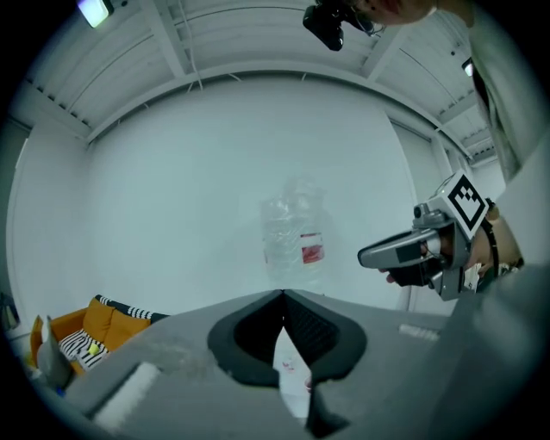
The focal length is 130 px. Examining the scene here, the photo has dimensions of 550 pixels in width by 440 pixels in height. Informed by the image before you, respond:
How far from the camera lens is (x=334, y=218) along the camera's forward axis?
0.751 m

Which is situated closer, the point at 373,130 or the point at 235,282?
the point at 235,282

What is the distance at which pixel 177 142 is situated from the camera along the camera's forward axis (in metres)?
0.794

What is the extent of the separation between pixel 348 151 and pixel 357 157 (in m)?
0.080

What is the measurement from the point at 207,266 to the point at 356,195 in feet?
3.454

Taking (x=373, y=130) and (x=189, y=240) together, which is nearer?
(x=189, y=240)

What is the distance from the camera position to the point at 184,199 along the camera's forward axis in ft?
2.475

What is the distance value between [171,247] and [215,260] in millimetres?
324

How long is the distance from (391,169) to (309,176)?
0.778 metres

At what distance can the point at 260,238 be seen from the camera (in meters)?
0.735

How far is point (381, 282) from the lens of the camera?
0.700m

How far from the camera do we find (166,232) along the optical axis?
2.388ft

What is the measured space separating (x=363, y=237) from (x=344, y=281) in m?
0.306

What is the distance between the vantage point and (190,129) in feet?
2.647

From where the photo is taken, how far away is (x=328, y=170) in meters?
0.791

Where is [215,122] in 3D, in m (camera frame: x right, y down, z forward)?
(-0.451, -0.744, 0.815)

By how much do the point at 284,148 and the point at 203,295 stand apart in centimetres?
108.5

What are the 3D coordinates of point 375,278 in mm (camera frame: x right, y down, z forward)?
(679, 396, 704)

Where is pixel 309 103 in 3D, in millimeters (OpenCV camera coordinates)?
(278, -975, 859)

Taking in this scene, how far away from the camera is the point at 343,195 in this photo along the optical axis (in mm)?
772
